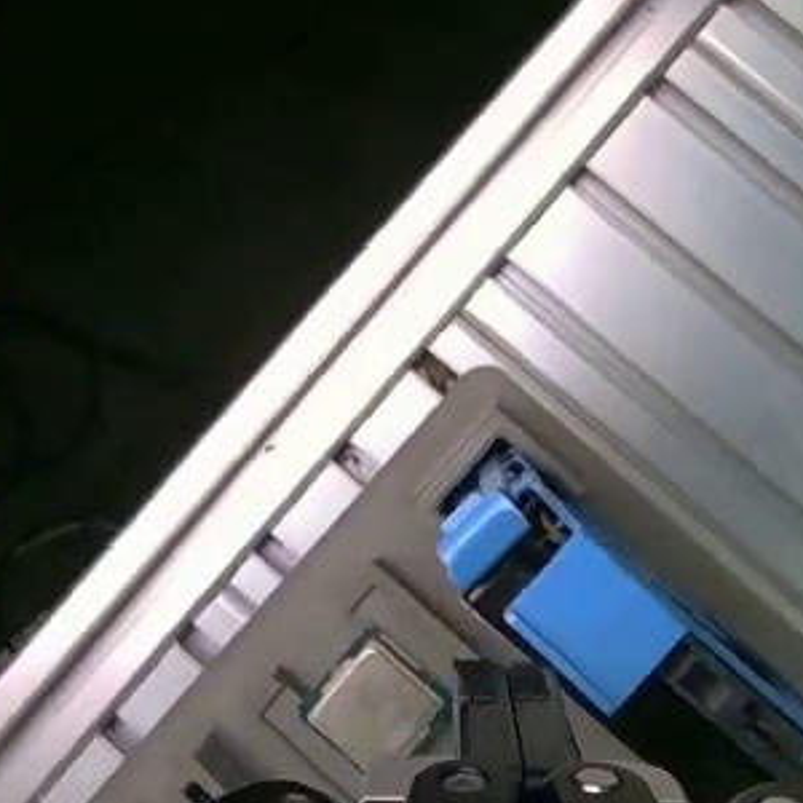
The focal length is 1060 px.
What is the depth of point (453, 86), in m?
1.192
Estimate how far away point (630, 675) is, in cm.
18.5
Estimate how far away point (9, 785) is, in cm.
34.8
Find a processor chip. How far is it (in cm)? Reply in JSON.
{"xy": [373, 710], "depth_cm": 32.3}
